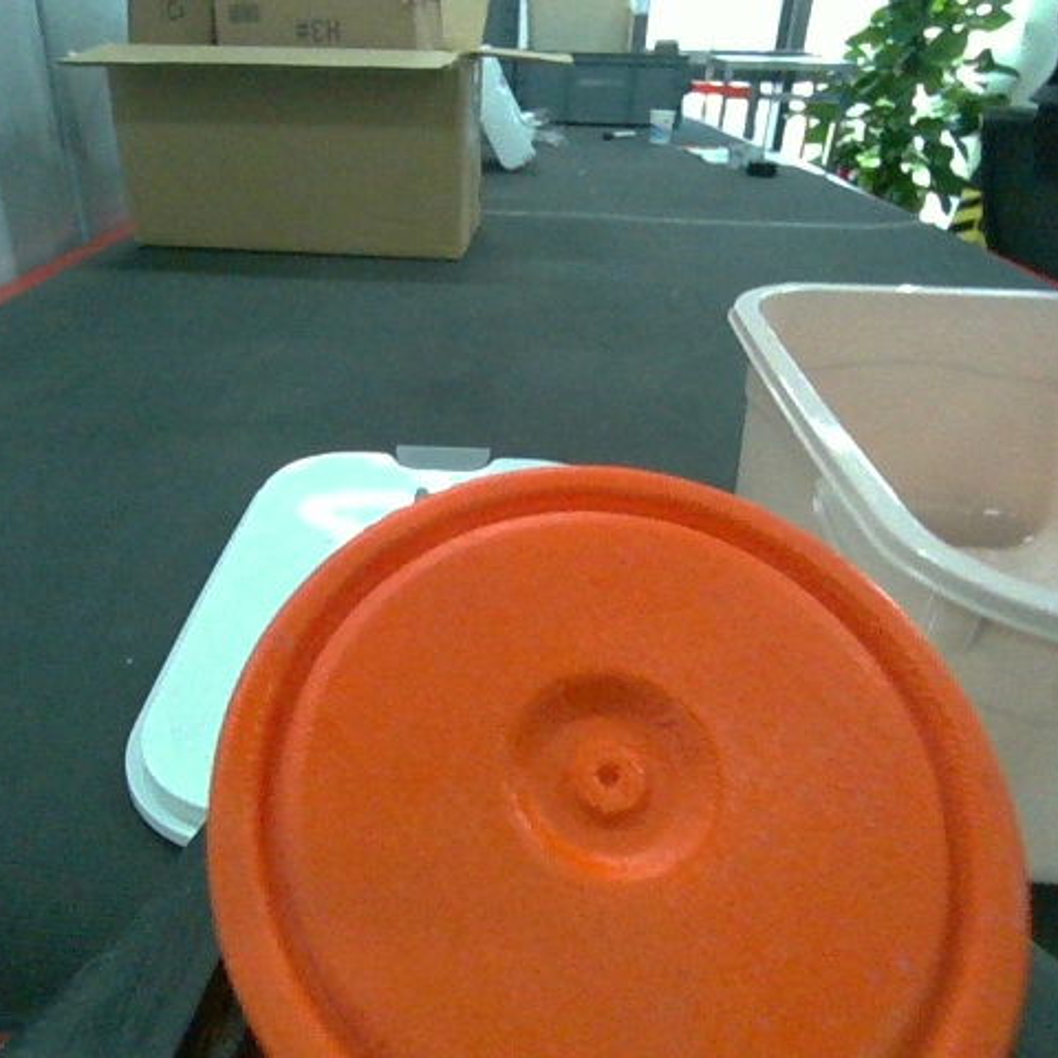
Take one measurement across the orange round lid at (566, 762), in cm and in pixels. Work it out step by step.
True span ≈ 5.6 cm
Opposite edges: (217, 762), (995, 762)
Span in the image = 995 - 217 = 778 px
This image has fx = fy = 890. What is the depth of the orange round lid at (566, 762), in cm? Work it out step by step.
Depth = focal length · true span / span in the image = 890 · 5.6 / 778 = 6.4 cm
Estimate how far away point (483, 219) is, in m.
1.443
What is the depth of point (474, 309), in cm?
99.8
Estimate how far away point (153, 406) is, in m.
0.747
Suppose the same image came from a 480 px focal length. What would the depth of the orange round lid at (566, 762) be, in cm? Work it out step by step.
Depth = focal length · true span / span in the image = 480 · 5.6 / 778 = 3.5 cm
